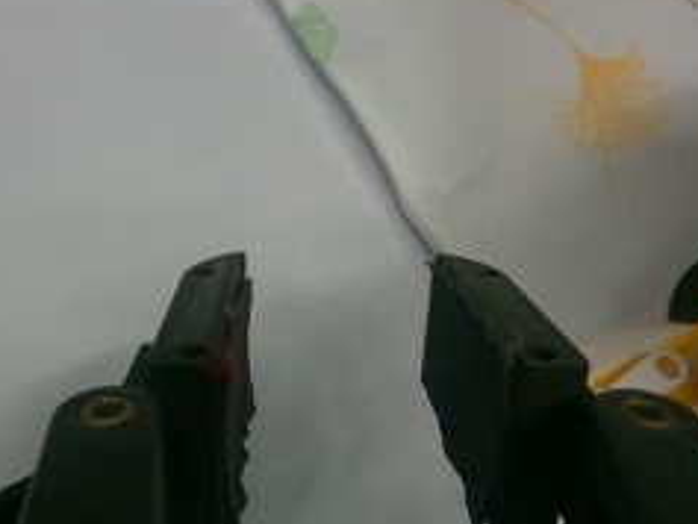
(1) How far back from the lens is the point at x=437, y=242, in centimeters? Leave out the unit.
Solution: 17.5
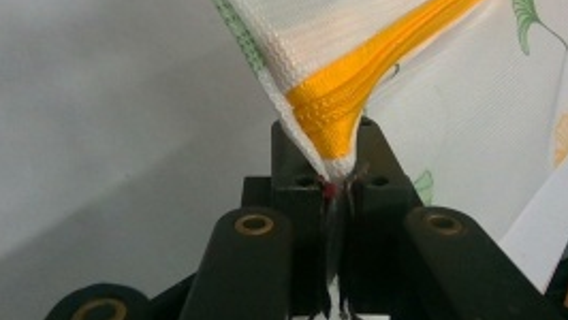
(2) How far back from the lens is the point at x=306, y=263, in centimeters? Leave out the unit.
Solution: 8.1
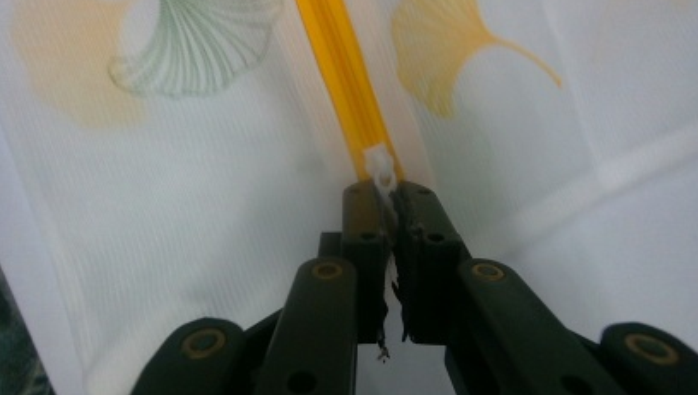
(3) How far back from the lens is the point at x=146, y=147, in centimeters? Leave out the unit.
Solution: 11.8
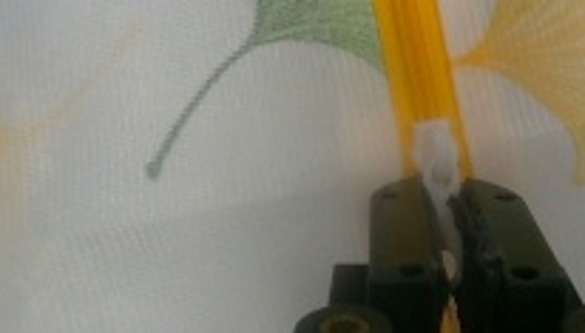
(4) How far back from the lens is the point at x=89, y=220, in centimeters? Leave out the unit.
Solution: 13.4
